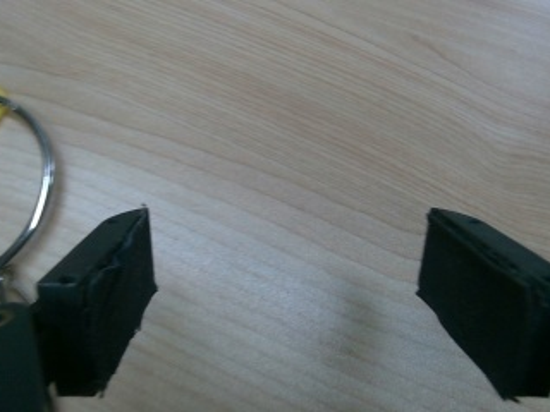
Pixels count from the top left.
Question: What distance separates point [406, 136] from the camera?
[A] 15.7 cm
[B] 25.6 cm
Answer: A

Question: How far off is point [537, 122] from whoever took this picture?
[A] 16.7 cm
[B] 25.8 cm
Answer: A

Question: What's the range from the camera to point [279, 78]?
[A] 16.3 cm
[B] 69.6 cm
[C] 7.9 cm
[D] 33.7 cm
Answer: A

